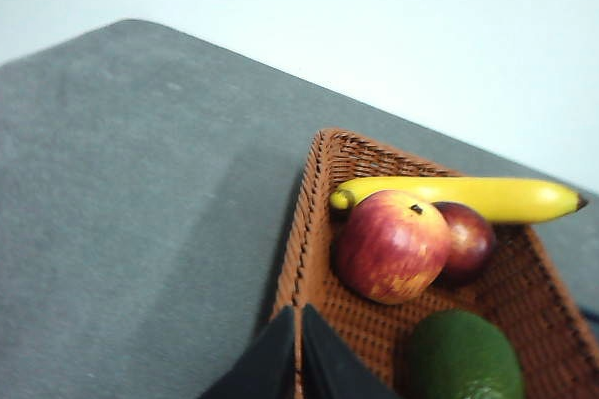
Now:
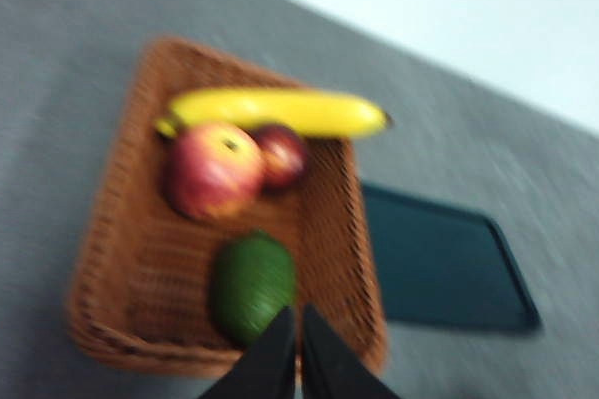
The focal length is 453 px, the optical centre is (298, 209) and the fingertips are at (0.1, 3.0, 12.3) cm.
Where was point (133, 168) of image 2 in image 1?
[313, 232]
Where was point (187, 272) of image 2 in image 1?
[370, 359]
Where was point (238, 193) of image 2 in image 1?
[428, 262]
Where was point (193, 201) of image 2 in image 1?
[375, 270]
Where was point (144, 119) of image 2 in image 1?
[318, 192]
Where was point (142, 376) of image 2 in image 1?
out of view
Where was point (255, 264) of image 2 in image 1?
[473, 340]
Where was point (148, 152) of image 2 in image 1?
[322, 223]
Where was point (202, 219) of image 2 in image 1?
[380, 298]
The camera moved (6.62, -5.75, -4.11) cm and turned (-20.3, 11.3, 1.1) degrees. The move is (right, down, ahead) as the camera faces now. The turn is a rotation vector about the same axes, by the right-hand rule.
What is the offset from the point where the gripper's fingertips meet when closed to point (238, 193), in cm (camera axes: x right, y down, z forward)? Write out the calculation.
In image 1: (428, 262)
Lens distortion: small
With the camera's turn undone = (428, 262) rotated by (20.3, -11.3, -1.1) degrees = (336, 98)
Parallax in x = 336 − 238 = 98 px
Pixels from centre = 336 − 298 = 38 px
Depth = (focal length × move right − pixels from centre × move ahead) ÷ parallax = (453 × 6.62 − 38 × (-4.11)) ÷ 98 = (2998.86 − (-156.18)) ÷ 98 = 3155.04 ÷ 98 = 32.2 cm
Right of the camera = (x − centre x) × depth ÷ focal length = (238 − 298) × 32.2 ÷ 453 = -4.3 cm
Down from the camera = (y − centre y) × depth ÷ focal length = (193 − 209) × 32.2 ÷ 453 = -1.1 cm
From the fingertips = (right, down, depth) − fingertips = (-4.3, -1.1, 32.2) − (0.1, 3.0, 12.3) = (-4.4, -4.1, 19.9) cm
Would the fingertips close on that exact spot? no
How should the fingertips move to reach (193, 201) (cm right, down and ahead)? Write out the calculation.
In image 1: (375, 270)
Lens distortion: small
With the camera's turn undone = (375, 270) rotated by (20.3, -11.3, -1.1) degrees = (284, 107)
Parallax in y = 107 − 201 = -94 px
Pixels from centre = 107 − 209 = -102 px
Depth = (focal length × move down − pixels from centre × move ahead) ÷ parallax = (453 × (-5.75) − (-102) × (-4.11)) ÷ (-94) = (-2604.75 − 419.22) ÷ (-94) = -3023.97 ÷ (-94) = 32.2 cm
Right of the camera = (x − centre x) × depth ÷ focal length = (193 − 298) × 32.2 ÷ 453 = -7.5 cm
Down from the camera = (y − centre y) × depth ÷ focal length = (201 − 209) × 32.2 ÷ 453 = -0.6 cm
From the fingertips = (right, down, depth) − fingertips = (-7.5, -0.6, 32.2) − (0.1, 3.0, 12.3) = (-7.6, -3.6, 19.9) cm
Would the fingertips close on that exact spot? no
